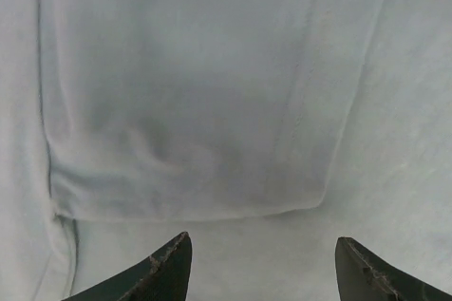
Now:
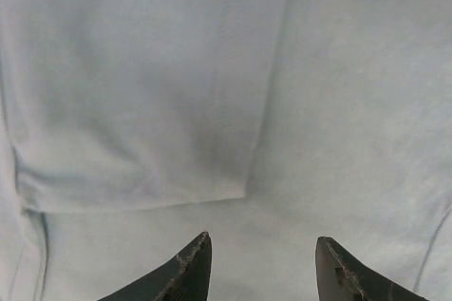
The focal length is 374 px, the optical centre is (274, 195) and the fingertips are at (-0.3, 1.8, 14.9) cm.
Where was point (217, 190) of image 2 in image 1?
[284, 203]
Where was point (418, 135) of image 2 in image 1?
out of view
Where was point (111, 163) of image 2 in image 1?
[160, 167]
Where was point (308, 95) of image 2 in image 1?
[400, 98]
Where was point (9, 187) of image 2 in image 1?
[39, 189]
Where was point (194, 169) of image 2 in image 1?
[259, 178]
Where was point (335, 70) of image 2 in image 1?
[434, 72]
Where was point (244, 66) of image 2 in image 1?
[332, 62]
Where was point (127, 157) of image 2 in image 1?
[180, 160]
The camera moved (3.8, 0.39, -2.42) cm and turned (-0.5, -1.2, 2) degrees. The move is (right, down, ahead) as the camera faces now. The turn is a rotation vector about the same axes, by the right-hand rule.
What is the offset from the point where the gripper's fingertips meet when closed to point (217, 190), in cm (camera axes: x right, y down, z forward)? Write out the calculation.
In image 1: (284, 203)
Lens distortion: small
Without the rotation = (284, 203) rotated by (0.5, 1.2, -2) degrees = (292, 199)
Disparity in x = 292 − 217 = 75 px
Pixels from centre = 292 − 274 = 18 px
Depth = (focal length × move right − pixels from centre × move ahead) ÷ disparity = (374 × 3.8 − 18 × (-2.42)) ÷ 75 = (1421.2 − (-43.56)) ÷ 75 = 1464.76 ÷ 75 = 19.5 cm
Right of the camera = (x − centre x) × depth ÷ focal length = (217 − 274) × 19.5 ÷ 374 = -3.0 cm
Down from the camera = (y − centre y) × depth ÷ focal length = (190 − 195) × 19.5 ÷ 374 = -0.3 cm
From the fingertips = (right, down, depth) − fingertips = (-3.0, -0.3, 19.5) − (-0.3, 1.8, 14.9) = (-2.7, -2.1, 4.6) cm
Would closing now pinch that exact spot? no
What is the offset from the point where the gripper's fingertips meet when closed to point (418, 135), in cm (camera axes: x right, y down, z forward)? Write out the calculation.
In image 1: out of view, so can't triangulate
Depth ≈ 17.7 cm
Right of the camera = (x − centre x) × depth ÷ focal length = (418 − 274) × 17.7 ÷ 374 = 6.8 cm
Down from the camera = (y − centre y) × depth ÷ focal length = (135 − 195) × 17.7 ÷ 374 = -2.8 cm
From the fingertips = (right, down, depth) − fingertips = (6.8, -2.8, 17.7) − (-0.3, 1.8, 14.9) = (7.1, -4.6, 2.8) cm
Would closing now pinch that exact spot? no
